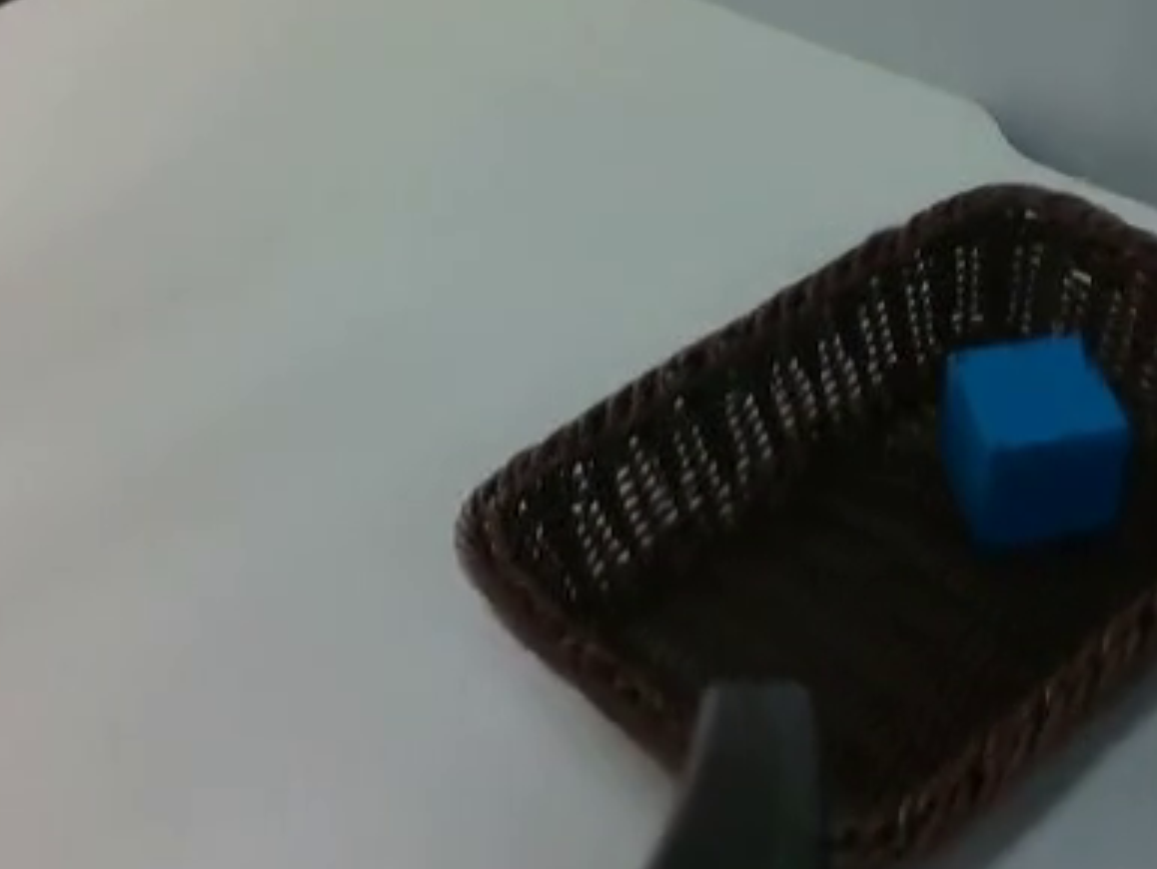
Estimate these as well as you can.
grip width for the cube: 2.7 inches
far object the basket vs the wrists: the basket
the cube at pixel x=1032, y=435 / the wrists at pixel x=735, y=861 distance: 20.9 inches
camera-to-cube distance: 23.8 inches
